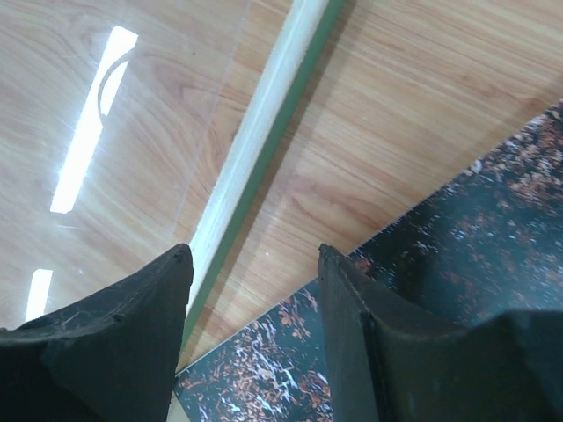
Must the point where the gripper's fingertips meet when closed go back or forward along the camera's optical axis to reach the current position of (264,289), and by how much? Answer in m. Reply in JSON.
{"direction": "forward", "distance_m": 0.056}

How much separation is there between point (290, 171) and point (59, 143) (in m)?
0.155

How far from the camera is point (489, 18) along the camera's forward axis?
0.159 meters

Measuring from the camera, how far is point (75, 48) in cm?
22.3

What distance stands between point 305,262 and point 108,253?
0.128 meters

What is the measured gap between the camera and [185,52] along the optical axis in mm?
201

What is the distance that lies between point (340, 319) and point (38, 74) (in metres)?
0.247

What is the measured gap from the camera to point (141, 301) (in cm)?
8.9

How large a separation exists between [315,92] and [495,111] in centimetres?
7.9

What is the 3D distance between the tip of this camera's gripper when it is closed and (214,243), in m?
0.049

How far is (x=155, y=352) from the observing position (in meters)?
0.100

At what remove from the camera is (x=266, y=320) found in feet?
0.645

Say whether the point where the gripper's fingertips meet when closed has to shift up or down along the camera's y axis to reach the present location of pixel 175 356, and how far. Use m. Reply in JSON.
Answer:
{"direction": "down", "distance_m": 0.031}

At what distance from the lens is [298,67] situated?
0.556 feet

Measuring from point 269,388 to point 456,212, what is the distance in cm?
12.9

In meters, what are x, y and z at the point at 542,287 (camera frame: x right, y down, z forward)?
(0.100, 0.030, 0.148)

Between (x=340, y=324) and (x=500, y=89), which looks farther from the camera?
(x=500, y=89)

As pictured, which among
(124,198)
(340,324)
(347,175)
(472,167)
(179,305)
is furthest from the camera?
(124,198)

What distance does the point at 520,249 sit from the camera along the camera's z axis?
0.150 meters

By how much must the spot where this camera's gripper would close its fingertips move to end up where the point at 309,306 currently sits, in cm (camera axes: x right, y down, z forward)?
(2.6, 3.0, 3.8)

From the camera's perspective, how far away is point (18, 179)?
250 mm

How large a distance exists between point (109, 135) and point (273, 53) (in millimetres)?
115

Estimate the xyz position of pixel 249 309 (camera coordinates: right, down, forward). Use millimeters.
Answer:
(-18, 55, 209)

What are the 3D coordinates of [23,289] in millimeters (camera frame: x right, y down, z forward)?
(-186, 57, 261)

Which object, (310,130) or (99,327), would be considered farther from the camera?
(310,130)

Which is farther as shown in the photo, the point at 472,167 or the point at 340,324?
the point at 472,167

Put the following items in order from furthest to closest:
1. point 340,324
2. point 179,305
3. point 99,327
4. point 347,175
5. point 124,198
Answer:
point 124,198
point 347,175
point 179,305
point 340,324
point 99,327
